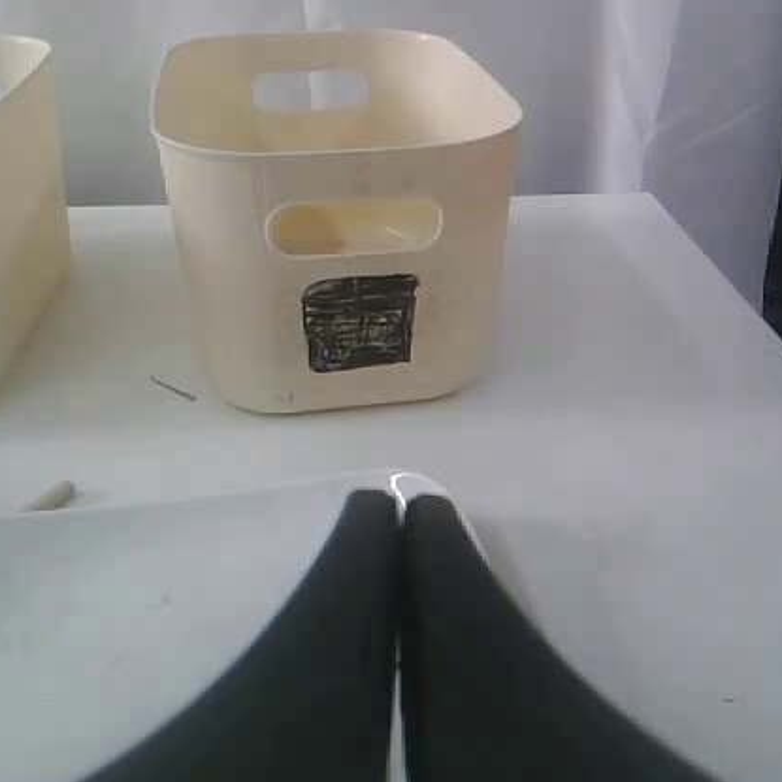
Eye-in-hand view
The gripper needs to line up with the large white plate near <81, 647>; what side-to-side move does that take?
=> Left by 0.112m.
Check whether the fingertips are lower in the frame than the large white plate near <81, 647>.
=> No.
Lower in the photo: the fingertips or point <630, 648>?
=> Point <630, 648>.
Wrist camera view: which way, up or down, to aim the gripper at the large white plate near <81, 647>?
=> Down.
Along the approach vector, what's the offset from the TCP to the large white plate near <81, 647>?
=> 0.173m.
